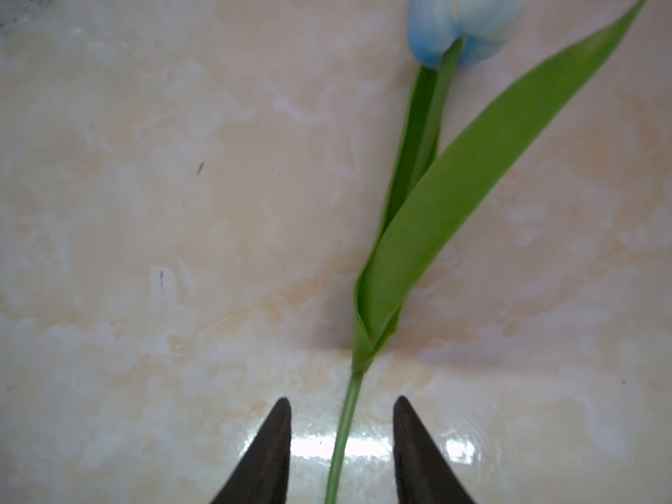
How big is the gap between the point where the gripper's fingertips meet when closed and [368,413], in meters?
0.028

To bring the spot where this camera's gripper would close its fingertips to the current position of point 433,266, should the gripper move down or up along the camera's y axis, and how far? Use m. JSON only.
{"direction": "up", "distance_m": 0.045}

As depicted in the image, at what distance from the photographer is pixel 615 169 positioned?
0.097 meters

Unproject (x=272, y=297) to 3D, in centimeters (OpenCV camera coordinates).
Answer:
(-2.6, 1.8, 11.8)

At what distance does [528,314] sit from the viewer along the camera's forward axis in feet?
0.345

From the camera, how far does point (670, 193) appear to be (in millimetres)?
96

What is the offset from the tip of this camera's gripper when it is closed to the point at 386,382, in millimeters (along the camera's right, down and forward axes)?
(20, -1, 20)

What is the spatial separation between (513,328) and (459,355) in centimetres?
2.2

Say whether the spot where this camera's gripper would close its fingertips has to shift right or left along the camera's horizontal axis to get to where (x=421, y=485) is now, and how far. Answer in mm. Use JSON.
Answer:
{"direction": "right", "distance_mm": 19}

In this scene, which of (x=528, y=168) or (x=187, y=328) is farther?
(x=187, y=328)

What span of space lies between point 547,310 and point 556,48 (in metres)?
0.087

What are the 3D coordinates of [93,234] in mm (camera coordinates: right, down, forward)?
(-107, -7, 126)

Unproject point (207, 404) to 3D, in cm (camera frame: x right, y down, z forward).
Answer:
(-5.7, 6.4, 12.6)

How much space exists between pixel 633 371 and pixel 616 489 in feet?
0.145

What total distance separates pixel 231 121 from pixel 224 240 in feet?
0.148

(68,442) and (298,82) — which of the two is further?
(68,442)

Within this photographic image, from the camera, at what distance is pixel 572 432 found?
4.19 inches

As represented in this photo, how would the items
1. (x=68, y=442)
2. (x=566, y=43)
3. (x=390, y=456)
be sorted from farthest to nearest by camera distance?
(x=68, y=442) > (x=390, y=456) > (x=566, y=43)

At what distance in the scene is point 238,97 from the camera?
0.113 m

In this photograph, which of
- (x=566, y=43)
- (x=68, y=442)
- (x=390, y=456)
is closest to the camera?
(x=566, y=43)

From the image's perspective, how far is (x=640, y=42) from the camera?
0.093 metres

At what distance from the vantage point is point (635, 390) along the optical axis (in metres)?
0.102

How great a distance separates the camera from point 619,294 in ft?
0.329

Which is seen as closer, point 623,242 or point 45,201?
point 623,242

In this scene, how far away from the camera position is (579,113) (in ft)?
0.319

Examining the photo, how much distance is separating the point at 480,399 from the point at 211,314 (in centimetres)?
11.5

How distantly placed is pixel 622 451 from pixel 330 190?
145mm
